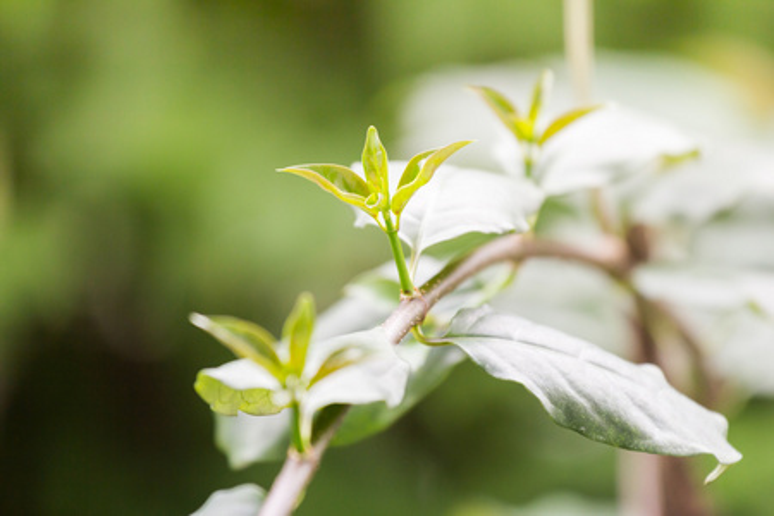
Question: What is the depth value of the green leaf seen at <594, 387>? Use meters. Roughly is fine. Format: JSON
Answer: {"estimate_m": 0.23}

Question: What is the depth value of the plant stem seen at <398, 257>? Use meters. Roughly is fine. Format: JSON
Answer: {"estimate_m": 0.23}

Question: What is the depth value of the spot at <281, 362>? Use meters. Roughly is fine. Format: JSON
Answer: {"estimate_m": 0.21}

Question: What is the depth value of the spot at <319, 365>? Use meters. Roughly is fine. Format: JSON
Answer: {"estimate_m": 0.21}

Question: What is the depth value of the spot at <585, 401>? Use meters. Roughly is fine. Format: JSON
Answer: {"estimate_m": 0.23}

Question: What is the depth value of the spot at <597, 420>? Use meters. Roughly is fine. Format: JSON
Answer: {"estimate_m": 0.23}

